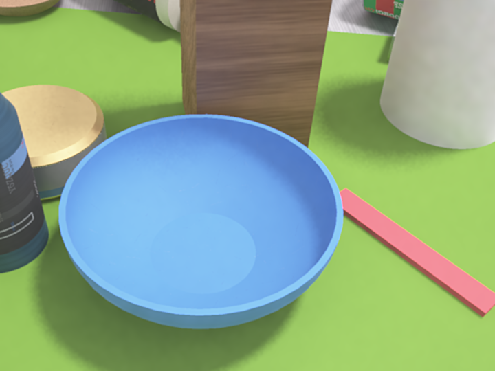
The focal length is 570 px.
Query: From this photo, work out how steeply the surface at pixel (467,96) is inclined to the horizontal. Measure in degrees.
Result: 89
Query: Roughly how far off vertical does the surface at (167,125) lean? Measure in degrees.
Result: 4
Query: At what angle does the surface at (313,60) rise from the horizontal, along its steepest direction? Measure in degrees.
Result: 90
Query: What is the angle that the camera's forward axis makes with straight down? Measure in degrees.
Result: 47
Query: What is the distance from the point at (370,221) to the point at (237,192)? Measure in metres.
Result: 0.085
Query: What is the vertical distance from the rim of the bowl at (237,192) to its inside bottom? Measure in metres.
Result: 0.044
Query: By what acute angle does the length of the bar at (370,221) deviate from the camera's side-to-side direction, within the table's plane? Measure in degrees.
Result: 48
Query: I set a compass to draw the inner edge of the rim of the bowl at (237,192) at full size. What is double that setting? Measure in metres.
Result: 0.141
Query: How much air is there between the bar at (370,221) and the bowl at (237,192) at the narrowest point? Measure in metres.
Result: 0.032
